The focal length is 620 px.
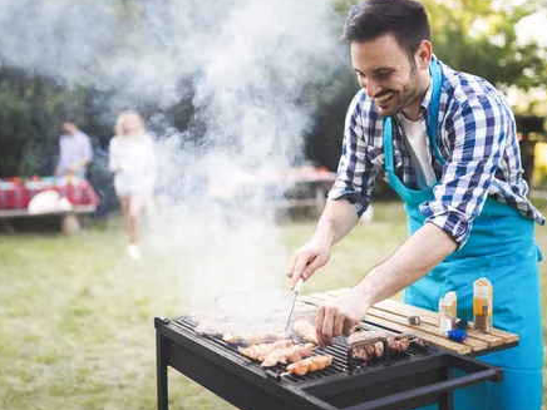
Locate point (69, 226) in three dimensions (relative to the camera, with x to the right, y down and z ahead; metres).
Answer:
(-3.56, 0.37, 10.72)

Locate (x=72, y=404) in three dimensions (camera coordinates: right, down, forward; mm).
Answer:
(-1317, 1305, 3999)

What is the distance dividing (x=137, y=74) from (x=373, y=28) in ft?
26.0

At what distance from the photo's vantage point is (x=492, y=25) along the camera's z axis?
8533 mm

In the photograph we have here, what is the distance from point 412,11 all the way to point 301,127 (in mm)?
8977

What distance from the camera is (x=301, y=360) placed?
2108 millimetres

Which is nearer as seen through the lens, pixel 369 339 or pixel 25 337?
pixel 369 339

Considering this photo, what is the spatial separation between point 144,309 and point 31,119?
8211 mm

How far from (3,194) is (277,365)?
933cm

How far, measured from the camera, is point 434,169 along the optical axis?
2.52m

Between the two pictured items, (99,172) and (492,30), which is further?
(99,172)

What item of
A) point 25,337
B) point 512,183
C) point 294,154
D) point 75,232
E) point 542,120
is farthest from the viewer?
point 542,120

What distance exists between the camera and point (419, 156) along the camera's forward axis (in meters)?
2.53

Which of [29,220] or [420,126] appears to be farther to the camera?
[29,220]

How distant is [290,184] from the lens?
39.4ft

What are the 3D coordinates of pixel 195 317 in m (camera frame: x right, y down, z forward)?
(-0.33, 0.47, 2.59)

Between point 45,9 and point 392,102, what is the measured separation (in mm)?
3991

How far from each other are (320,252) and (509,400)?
0.93 m

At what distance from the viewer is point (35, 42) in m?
5.83

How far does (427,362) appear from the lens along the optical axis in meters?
2.10

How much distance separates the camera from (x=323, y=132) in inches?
535

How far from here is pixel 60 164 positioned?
34.8 ft

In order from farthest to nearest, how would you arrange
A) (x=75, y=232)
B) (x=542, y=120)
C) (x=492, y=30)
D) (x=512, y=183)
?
(x=542, y=120)
(x=75, y=232)
(x=492, y=30)
(x=512, y=183)
